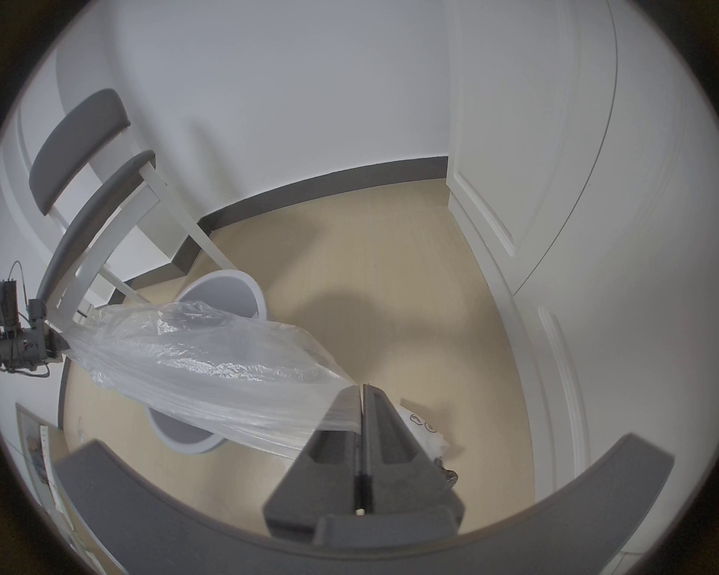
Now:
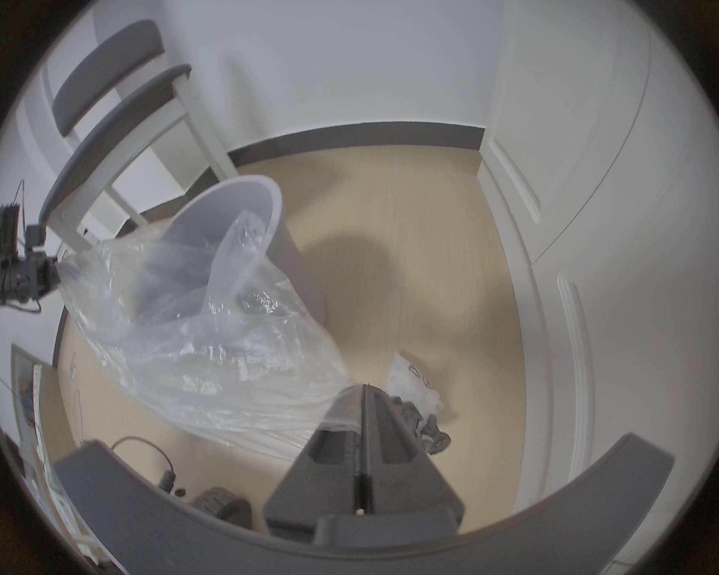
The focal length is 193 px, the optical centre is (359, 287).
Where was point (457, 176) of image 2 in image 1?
[429, 211]
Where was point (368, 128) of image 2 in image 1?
[338, 177]
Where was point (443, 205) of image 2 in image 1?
[419, 245]
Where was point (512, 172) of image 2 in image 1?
[479, 205]
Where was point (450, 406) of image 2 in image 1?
[455, 443]
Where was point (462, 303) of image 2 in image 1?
[452, 343]
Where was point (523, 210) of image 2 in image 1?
[496, 244]
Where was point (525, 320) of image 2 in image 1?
[515, 346]
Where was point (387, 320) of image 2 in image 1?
[383, 373]
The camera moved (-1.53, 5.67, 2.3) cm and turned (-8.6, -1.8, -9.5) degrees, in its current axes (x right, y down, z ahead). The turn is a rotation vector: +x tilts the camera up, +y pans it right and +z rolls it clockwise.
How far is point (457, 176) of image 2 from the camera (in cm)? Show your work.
Same point in image 1: (429, 211)
Lens distortion: too large to triangulate
Estimated depth ≈ 51.3 cm
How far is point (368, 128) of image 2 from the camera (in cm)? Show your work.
Same point in image 1: (338, 177)
Lens distortion: too large to triangulate
Estimated depth ≈ 59.2 cm
